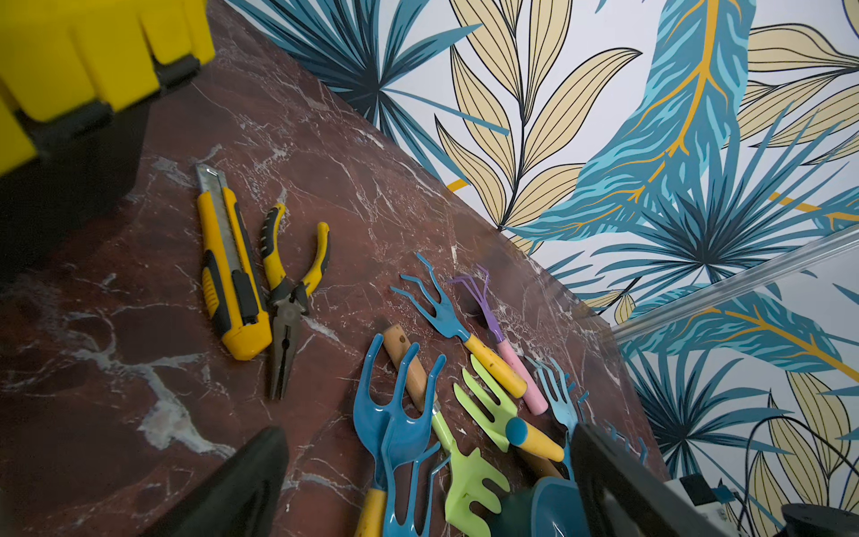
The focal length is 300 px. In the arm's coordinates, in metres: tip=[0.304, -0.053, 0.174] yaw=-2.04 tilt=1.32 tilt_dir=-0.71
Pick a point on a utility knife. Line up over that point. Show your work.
Utility knife: pixel (231, 265)
Spot straight below the gripper: (247, 501)
Gap right in the image ≈ -0.069 m
Gap up in the image ≈ 0.128 m
Image right, in the arm's axes = (cos(yaw), sin(yaw)) = (cos(-2.04), sin(-2.04)) = (-0.452, -0.892)
Image up, in the arm's axes = (-sin(yaw), cos(yaw)) = (0.892, -0.452)
Move = gap right × image right + gap up × image up = -0.069 × (-0.452, -0.892) + 0.128 × (0.892, -0.452) = (0.145, 0.004) m
Target = tip + move = (0.304, -0.053) + (0.145, 0.004) = (0.449, -0.049) m
Length of the move = √(0.145² + 0.004²) = 0.145 m
Already lined up (within 0.02 m)? 0.145 ≥ 0.02, so no
